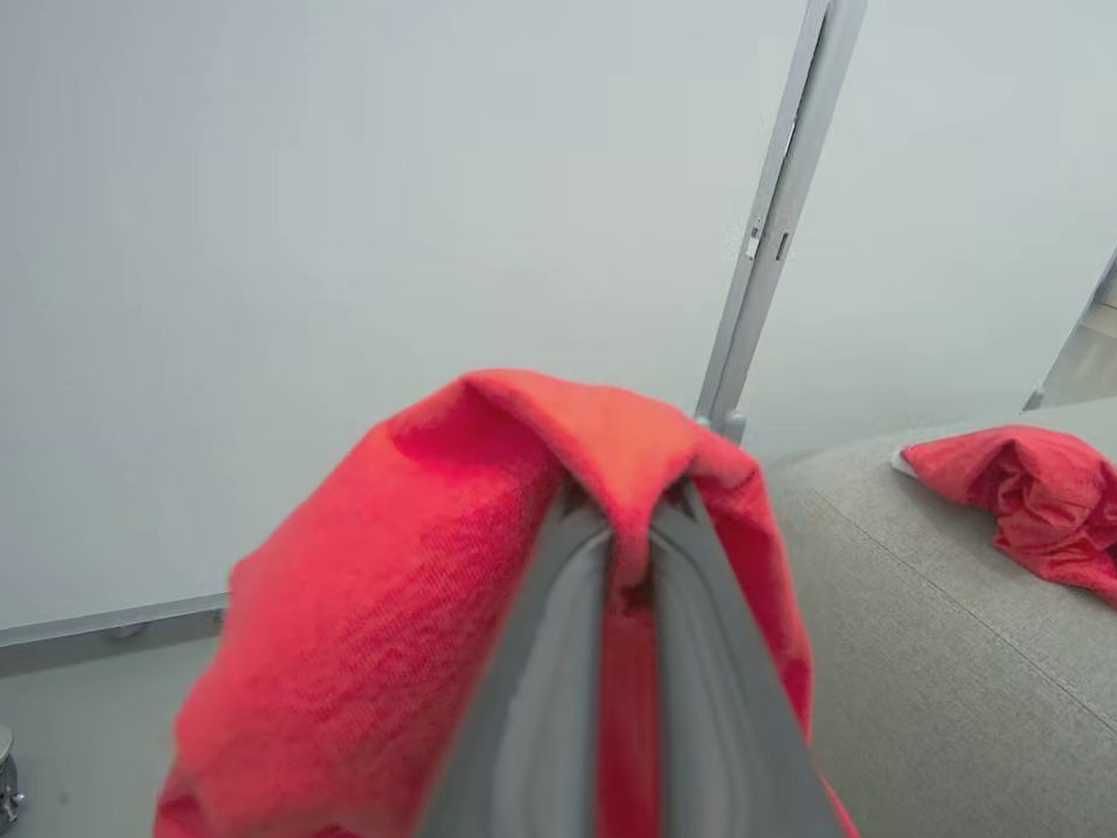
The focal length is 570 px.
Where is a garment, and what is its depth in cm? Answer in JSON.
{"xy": [1090, 525], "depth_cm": 40.2}
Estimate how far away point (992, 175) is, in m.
0.851
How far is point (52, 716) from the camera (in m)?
0.498
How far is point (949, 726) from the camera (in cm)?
37.5
